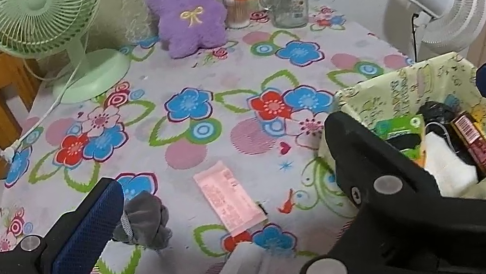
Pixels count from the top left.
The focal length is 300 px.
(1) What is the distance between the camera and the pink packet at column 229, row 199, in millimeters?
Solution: About 293 mm
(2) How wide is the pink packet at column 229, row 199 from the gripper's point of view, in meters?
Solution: About 0.038 m
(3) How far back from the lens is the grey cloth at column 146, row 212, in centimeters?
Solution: About 25.9 cm
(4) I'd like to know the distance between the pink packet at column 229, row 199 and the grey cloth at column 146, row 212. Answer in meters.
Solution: About 0.086 m
